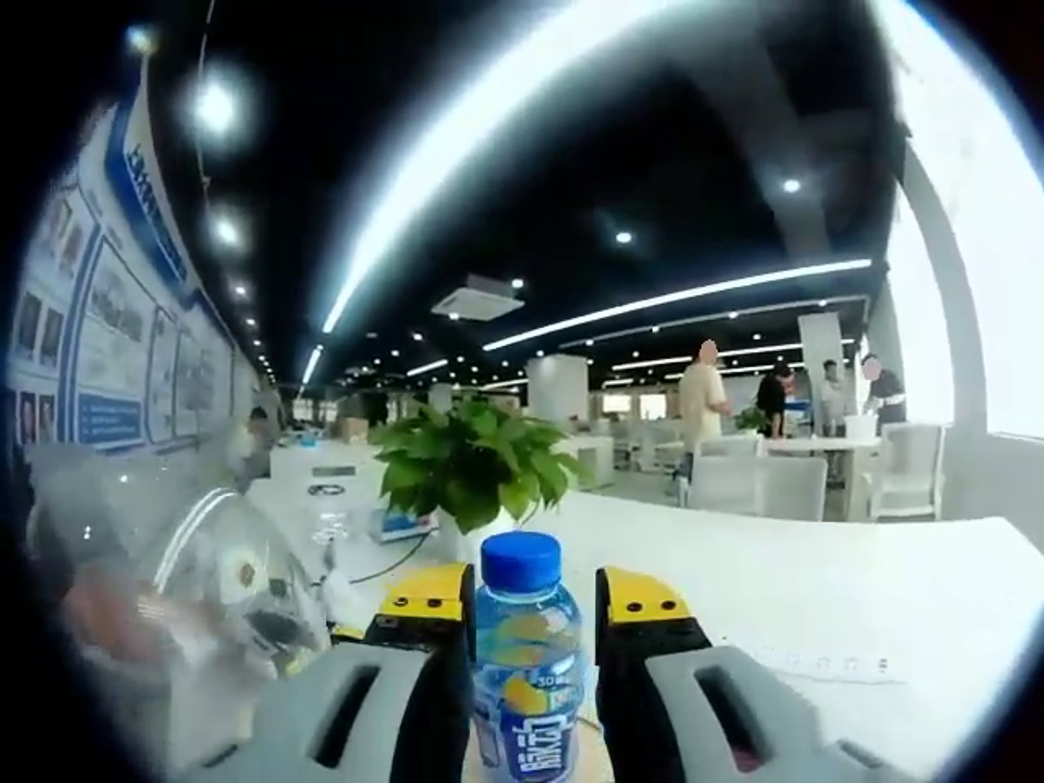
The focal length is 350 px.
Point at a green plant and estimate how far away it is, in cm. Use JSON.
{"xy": [473, 460], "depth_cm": 52.7}
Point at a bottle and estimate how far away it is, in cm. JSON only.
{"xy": [527, 615], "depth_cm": 14.1}
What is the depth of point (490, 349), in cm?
537.8
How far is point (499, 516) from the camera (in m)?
0.59
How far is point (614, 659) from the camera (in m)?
0.06
